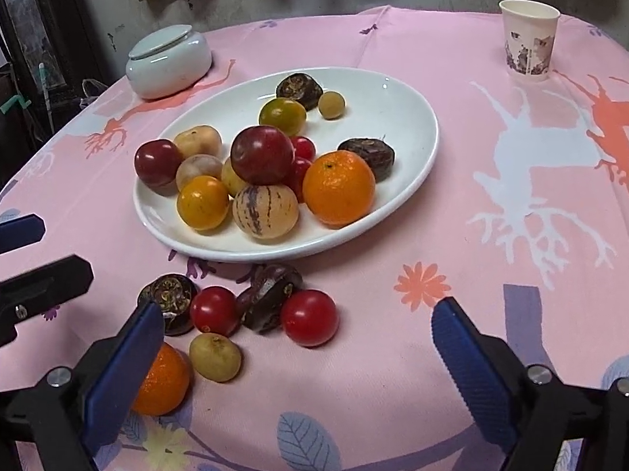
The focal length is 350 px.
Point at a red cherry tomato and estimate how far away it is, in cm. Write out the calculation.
Pixel: (309, 319)
Endpoints: (283, 327), (336, 309)
Apparent size = √((336 − 283)² + (327 − 309)²) = 56 px
Real size ≈ 2.9 cm
Depth = focal length × real size ÷ apparent size = 350 × 2.9 ÷ 56 = 18.1 cm
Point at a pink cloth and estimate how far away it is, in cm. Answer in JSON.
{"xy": [578, 217], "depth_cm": 19.2}
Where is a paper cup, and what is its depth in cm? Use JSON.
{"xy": [529, 23], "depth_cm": 27.3}
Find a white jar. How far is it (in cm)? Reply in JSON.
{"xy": [168, 60], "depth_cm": 45.5}
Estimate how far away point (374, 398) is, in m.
0.158
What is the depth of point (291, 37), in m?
0.533
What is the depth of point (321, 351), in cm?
18.3
